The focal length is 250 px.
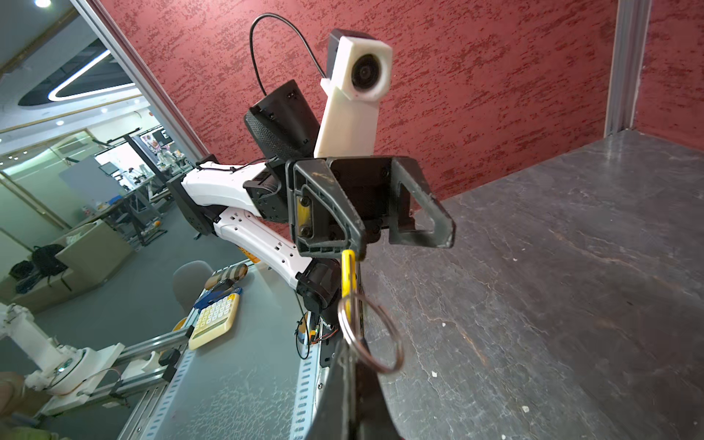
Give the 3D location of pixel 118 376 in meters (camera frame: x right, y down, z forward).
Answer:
(-0.637, 0.425, 0.688)

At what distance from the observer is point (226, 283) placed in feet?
2.44

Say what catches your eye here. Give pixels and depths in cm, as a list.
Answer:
- calculator (215, 320): 66.7 cm

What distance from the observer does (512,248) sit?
48.7 cm

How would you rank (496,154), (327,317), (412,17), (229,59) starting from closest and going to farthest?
(327,317) → (412,17) → (229,59) → (496,154)

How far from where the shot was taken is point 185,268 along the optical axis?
106.4cm

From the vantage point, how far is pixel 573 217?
18.98 inches

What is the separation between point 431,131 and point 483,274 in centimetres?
36.0

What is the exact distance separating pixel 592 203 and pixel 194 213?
757 mm

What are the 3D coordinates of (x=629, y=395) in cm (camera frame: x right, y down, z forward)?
(32.4, 19.6, 28.4)

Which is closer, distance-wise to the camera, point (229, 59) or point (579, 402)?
point (579, 402)

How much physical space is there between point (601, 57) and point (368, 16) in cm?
54.3

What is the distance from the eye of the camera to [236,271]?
31.63 inches

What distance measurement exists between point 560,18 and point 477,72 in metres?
0.18

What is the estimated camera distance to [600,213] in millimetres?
463

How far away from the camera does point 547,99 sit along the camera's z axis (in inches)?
24.06

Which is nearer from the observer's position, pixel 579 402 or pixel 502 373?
pixel 579 402

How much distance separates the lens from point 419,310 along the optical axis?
18.59 inches
